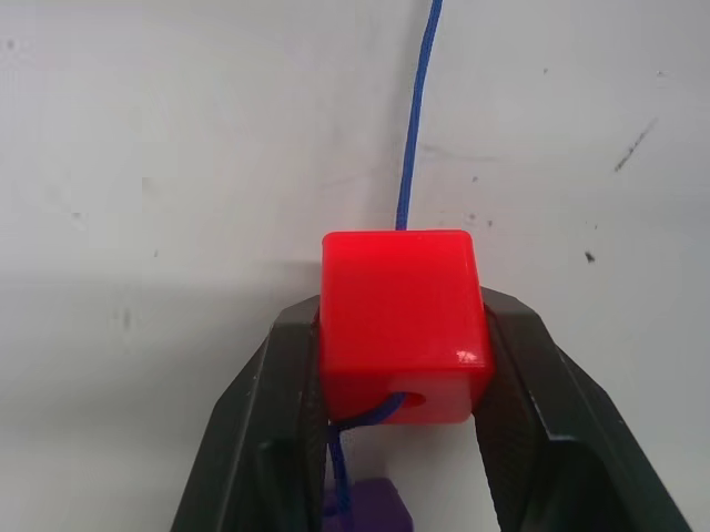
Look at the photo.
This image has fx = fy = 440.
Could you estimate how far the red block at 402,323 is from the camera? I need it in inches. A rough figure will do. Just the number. 3
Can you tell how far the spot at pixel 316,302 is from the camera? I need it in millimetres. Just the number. 88
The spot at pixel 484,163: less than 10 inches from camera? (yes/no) yes
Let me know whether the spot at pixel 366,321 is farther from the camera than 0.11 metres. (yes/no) no
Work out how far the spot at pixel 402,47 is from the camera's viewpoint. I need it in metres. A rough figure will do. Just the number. 0.13
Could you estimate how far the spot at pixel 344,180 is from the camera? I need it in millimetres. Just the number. 120
